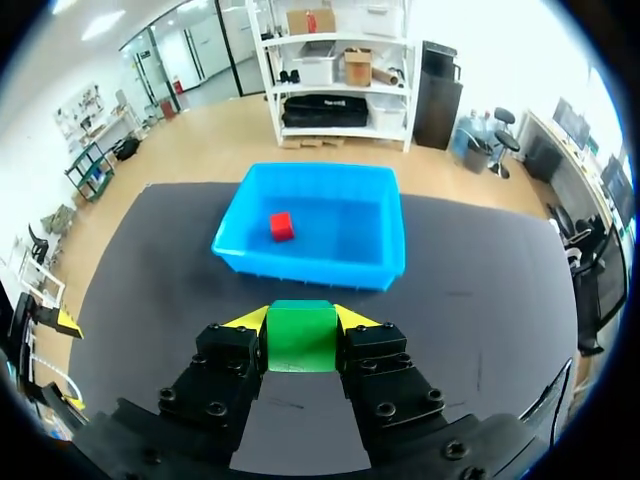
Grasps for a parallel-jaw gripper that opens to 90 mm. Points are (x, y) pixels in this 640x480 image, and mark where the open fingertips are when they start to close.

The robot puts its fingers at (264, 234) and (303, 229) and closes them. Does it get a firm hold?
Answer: Yes

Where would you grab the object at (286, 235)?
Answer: [[267, 234], [299, 227]]

